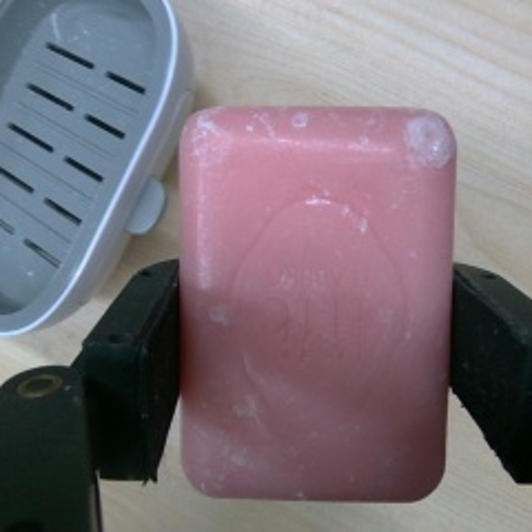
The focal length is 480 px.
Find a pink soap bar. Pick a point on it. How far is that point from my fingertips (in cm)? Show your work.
Where the fingertips would meet: pixel (307, 302), depth: about 11.2 cm
Pink soap bar: pixel (315, 298), depth: about 8.3 cm
Ahead = object depth - fingertip depth = 8.3 - 11.2 = -2.9 cm
Right of the fingertips: about -0.1 cm
Down from the fingertips: about -0.3 cm
Straight-line distance = sqrt(ahead^2 + right^2 + down^2) = sqrt((-2.9)^2 + (-0.1)^2 + (-0.3)^2) = 2.9 cm
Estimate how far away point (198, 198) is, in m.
0.083
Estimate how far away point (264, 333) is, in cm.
8.4
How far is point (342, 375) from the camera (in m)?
0.084
